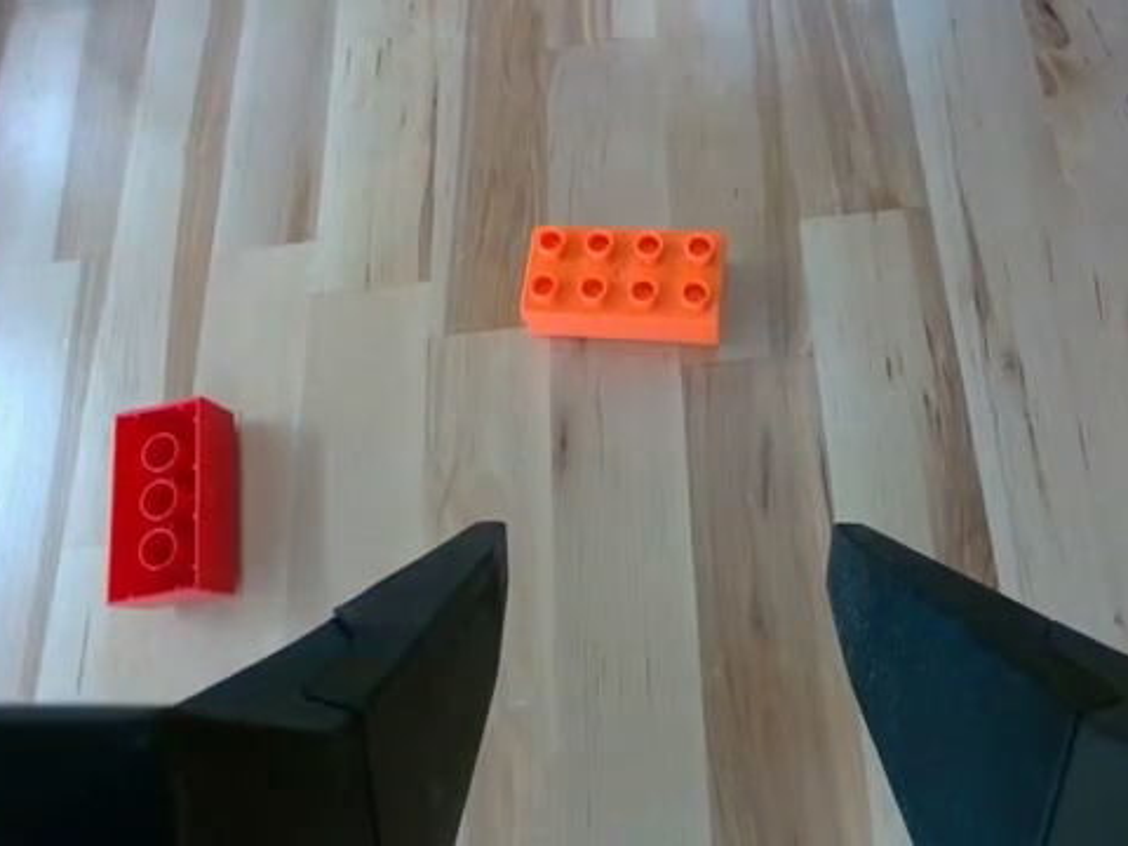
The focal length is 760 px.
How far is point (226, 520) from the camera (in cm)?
25.4
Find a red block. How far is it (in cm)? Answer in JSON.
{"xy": [175, 497], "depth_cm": 24.8}
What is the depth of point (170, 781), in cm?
3.5
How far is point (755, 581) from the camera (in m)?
0.231
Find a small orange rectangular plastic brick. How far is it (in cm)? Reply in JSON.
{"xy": [619, 283], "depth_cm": 24.4}
